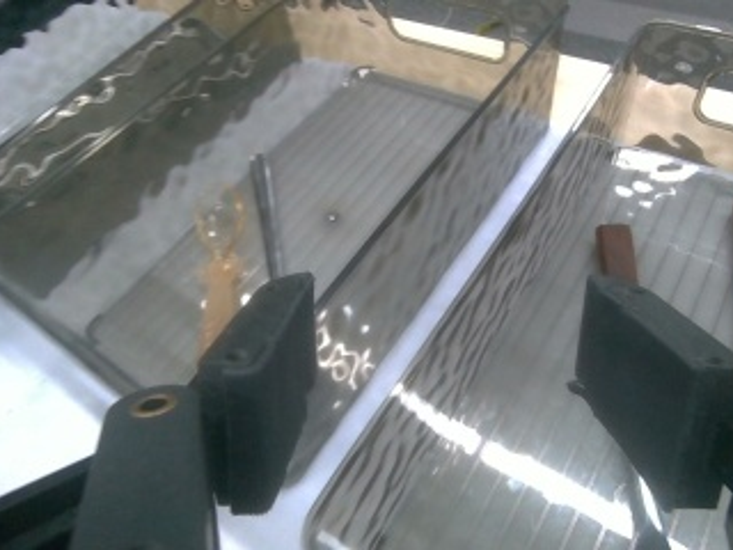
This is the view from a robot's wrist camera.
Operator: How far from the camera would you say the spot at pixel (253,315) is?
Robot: 3.3 inches.
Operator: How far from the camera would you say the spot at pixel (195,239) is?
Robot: 11.6 inches.
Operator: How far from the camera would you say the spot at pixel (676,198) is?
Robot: 9.9 inches.
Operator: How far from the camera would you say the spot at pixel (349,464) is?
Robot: 5.3 inches.
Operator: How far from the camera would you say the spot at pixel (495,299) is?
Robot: 7.5 inches.
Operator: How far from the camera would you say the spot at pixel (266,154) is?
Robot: 12.9 inches.
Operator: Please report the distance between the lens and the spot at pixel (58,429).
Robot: 9.7 inches.
